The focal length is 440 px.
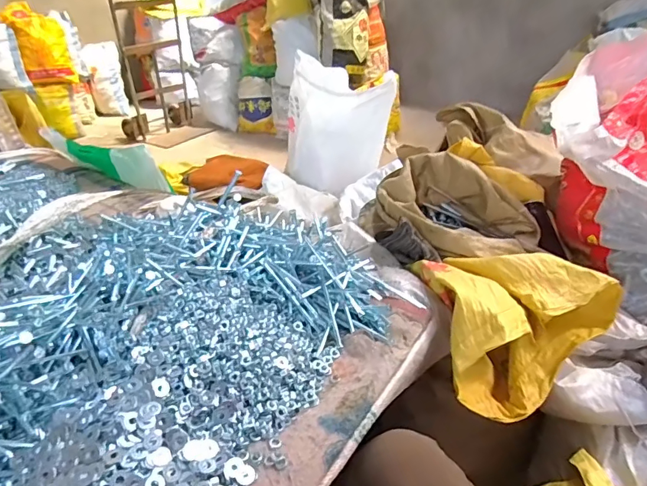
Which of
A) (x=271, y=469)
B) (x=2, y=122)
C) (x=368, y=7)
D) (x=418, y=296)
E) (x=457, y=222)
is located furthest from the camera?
(x=368, y=7)

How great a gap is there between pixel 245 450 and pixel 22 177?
105.1 cm

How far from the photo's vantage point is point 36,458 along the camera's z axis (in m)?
0.435

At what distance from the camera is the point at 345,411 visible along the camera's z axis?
0.515m

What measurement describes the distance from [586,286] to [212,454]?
0.561 metres

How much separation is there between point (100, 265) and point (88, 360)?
0.156m

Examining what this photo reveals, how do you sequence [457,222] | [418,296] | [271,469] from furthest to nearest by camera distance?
[457,222]
[418,296]
[271,469]

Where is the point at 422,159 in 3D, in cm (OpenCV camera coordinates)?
(20.2, -16.9, 89.7)

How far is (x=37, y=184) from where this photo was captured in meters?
1.102

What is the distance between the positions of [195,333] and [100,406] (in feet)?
0.420

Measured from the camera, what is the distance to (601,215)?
0.809 m

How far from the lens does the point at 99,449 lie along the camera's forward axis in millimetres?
436

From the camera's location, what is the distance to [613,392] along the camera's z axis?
68.4 cm

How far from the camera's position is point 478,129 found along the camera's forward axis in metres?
1.123

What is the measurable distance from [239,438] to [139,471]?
10.6cm

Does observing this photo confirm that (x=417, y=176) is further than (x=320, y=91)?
No

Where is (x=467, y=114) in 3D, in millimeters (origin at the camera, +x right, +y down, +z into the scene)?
(364, -322, 1122)

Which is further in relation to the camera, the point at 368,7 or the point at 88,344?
the point at 368,7

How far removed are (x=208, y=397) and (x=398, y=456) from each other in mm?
226

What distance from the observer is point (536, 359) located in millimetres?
693

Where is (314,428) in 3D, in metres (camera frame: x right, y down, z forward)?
(-0.011, 0.213, 0.497)

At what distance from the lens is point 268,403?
513mm
